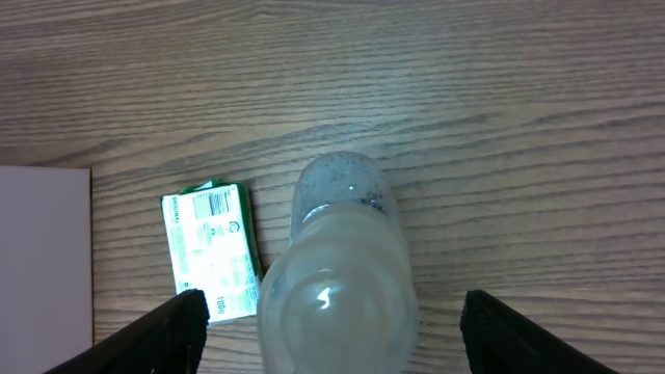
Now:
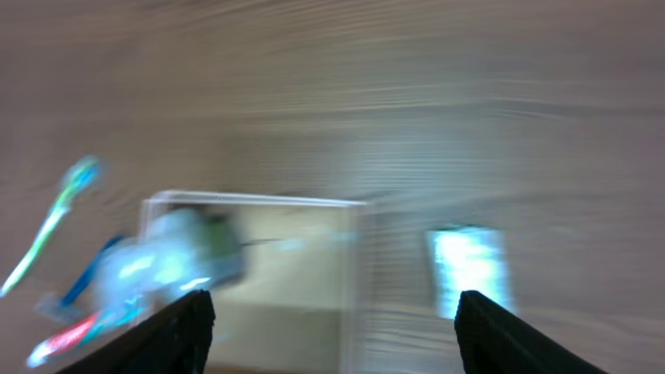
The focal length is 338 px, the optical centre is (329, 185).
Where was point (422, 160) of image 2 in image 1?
[166, 91]
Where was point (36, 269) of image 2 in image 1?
out of view
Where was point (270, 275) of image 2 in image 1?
out of view
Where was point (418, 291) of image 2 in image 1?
[166, 280]
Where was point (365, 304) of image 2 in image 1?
[99, 302]
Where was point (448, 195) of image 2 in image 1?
[202, 141]
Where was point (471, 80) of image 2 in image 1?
out of view
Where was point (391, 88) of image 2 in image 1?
out of view
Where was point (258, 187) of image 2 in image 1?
out of view
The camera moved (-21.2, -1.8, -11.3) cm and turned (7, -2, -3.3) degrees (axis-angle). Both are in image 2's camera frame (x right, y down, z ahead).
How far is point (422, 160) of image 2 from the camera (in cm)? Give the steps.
Match in image 1: (166, 91)
Lens distortion: small
Corrected for the turn = (166, 91) rotated by (-7, 2, 3.3) degrees = (189, 127)
Parallax in x = 189 - 422 = -233 px
Pixels from centre = 189 - 329 = -140 px
Depth = (focal length * move right - pixels from centre * move ahead) / parallax = (338 * (-21.2) - (-140) * (-11.3)) / (-233) = (-7165.6 - 1582) / (-233) = -8747.6 / (-233) = 37.5 cm
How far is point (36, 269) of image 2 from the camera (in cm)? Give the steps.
Match in image 1: out of view, so can't triangulate
Estimated depth ≈ 42.4 cm
